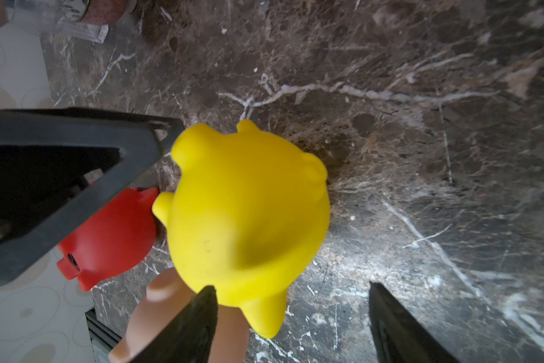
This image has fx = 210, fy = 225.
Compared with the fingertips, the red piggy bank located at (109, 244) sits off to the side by 22.3 centimeters left.
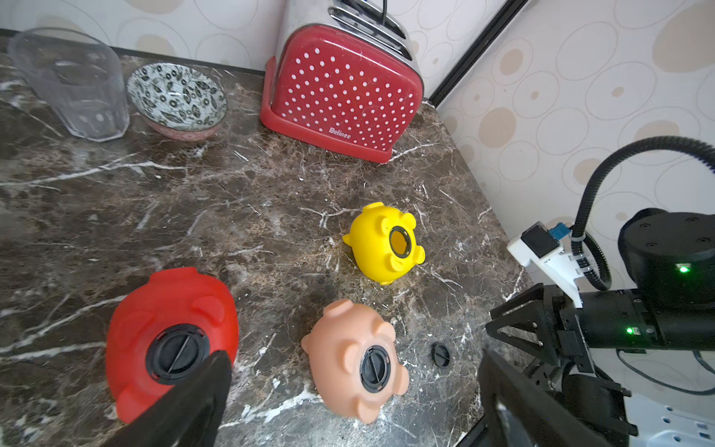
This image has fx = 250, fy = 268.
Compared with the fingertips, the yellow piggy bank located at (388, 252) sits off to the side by 4.9 centimeters right.
